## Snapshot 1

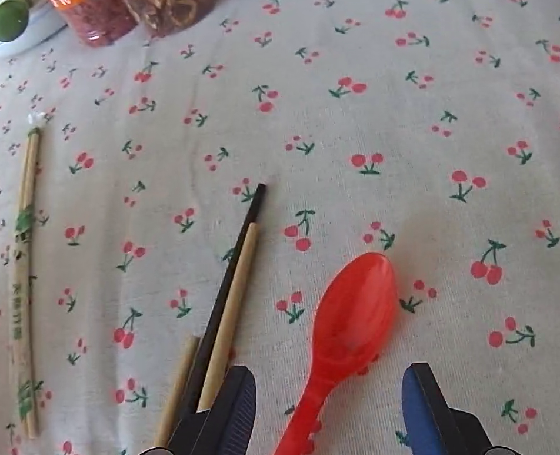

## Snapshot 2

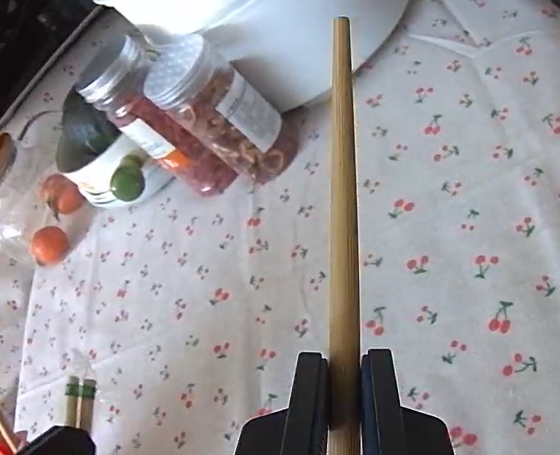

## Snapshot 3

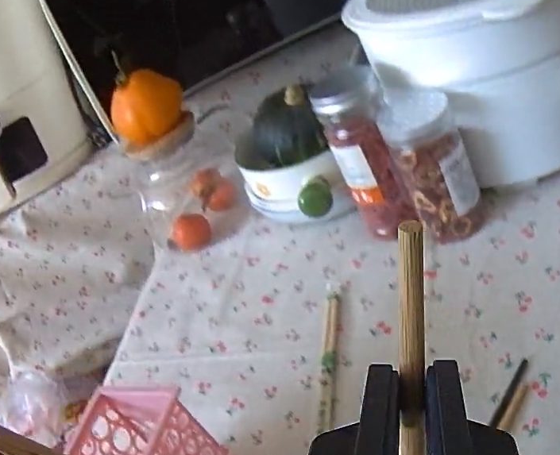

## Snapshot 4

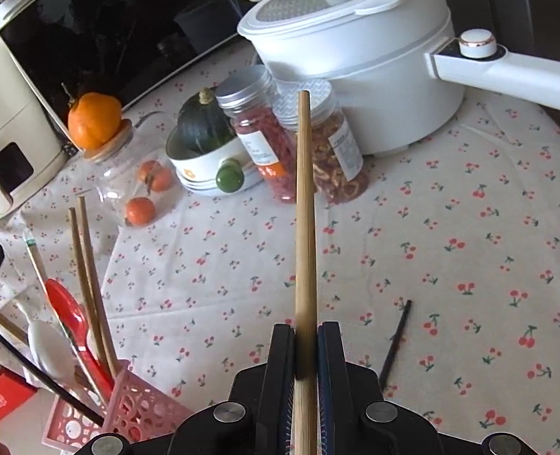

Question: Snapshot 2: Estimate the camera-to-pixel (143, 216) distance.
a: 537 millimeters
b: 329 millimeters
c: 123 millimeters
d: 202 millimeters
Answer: a

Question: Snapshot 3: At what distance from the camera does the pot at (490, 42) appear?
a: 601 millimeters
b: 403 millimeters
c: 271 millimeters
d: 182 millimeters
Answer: b

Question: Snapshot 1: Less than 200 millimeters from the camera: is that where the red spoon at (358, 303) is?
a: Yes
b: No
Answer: a

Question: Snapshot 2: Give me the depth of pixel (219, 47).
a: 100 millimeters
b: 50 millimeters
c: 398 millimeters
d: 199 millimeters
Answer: c

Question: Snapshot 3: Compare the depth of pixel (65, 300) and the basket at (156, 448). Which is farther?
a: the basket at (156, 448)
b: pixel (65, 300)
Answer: b

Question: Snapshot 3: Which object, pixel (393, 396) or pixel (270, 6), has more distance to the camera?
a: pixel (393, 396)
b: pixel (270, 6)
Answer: b

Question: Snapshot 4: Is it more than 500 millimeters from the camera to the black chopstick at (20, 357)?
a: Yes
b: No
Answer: b

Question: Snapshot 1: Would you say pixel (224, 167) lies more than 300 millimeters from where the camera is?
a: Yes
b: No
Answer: b

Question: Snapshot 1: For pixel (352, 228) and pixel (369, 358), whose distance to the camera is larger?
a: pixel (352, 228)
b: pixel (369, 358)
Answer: a

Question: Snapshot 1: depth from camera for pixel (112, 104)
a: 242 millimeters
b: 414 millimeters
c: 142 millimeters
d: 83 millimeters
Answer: a

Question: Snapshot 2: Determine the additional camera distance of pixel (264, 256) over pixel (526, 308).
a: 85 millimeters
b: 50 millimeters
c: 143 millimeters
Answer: c

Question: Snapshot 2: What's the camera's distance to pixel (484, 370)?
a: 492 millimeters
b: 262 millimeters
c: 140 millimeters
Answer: b

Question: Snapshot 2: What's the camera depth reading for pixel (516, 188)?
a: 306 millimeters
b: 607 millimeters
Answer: a

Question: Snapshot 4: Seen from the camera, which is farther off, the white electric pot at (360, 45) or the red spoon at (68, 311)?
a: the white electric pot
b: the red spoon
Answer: a

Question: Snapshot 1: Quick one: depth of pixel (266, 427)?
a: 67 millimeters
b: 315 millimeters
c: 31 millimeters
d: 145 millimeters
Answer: d

